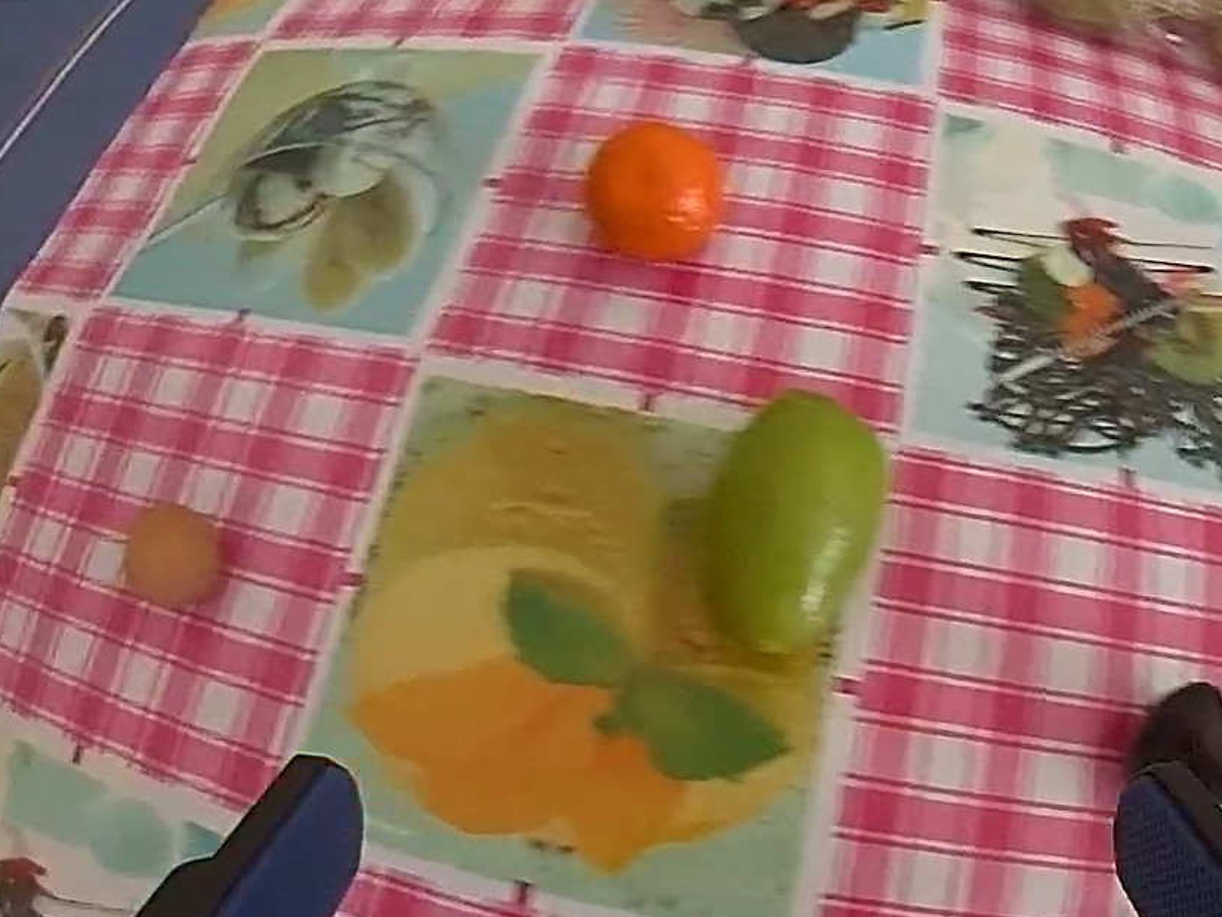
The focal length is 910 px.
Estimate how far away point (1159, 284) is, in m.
0.24
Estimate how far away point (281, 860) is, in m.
0.08
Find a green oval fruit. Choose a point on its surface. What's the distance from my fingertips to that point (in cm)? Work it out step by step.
Where the fingertips would meet: at (729, 733), depth ≈ 13.1 cm
Green oval fruit: at (801, 487), depth ≈ 17.9 cm
Ahead = object depth - fingertip depth = 17.9 - 13.1 = 4.8 cm
Right of the fingertips ≈ 1.4 cm
Down from the fingertips ≈ -3.7 cm
Distance = √(ahead² + right² + down²) = √(4.8² + 1.4² + (-3.7)²) = 6.2 cm
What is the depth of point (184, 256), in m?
0.24
